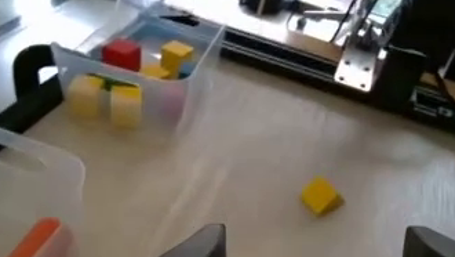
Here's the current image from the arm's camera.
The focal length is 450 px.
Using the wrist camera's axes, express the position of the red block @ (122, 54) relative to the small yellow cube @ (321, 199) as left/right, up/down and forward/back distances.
207 millimetres to the left, then 151 millimetres up, then 33 millimetres forward

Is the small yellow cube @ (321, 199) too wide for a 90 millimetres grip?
no

